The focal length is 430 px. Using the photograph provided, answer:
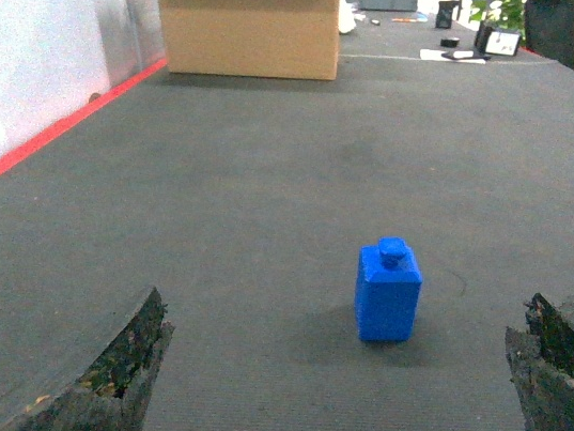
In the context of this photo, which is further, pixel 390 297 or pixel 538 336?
pixel 390 297

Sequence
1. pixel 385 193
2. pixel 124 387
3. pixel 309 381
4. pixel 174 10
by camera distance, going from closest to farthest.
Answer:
1. pixel 124 387
2. pixel 309 381
3. pixel 385 193
4. pixel 174 10

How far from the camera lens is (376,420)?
0.31 m

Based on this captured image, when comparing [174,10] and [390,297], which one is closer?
[390,297]

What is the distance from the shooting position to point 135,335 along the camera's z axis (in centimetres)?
8.7

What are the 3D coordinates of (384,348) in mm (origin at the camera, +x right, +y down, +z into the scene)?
(83, 114, 367)

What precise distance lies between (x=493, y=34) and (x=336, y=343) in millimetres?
1509

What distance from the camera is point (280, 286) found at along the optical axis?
17.18 inches

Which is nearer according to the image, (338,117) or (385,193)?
(385,193)

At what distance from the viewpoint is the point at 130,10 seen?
1163 mm

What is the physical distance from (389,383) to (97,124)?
2.452 ft

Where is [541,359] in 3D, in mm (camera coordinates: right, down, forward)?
(53, 30, 87)

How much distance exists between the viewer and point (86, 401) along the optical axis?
7.1 cm

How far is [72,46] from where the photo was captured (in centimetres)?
90.9

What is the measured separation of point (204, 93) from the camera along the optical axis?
1034 millimetres

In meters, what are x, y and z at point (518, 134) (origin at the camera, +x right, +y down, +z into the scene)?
(0.459, -0.161, 0.825)

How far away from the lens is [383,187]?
24.45 inches

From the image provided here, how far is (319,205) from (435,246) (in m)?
0.16

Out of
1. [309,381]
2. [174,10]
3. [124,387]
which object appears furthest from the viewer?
[174,10]

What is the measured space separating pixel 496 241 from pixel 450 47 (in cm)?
137.5

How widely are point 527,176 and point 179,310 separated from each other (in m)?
0.56

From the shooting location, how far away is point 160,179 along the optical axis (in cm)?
64.8

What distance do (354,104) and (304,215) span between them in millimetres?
503
